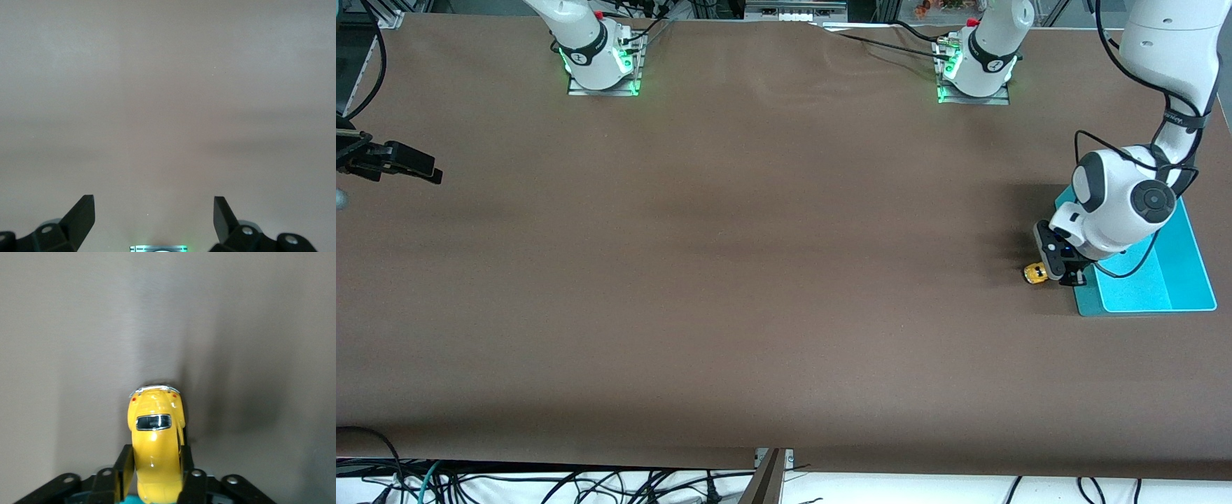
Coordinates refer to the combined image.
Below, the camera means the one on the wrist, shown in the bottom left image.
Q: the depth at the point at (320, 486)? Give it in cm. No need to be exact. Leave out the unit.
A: 19
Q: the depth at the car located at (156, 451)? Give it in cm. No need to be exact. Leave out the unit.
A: 15
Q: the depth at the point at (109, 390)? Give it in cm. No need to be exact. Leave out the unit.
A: 18
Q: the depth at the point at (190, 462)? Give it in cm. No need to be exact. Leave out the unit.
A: 13
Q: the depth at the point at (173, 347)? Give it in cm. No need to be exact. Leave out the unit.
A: 17
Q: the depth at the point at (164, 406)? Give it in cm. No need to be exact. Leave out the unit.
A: 15
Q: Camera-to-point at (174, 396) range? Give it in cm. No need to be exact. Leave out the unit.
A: 16
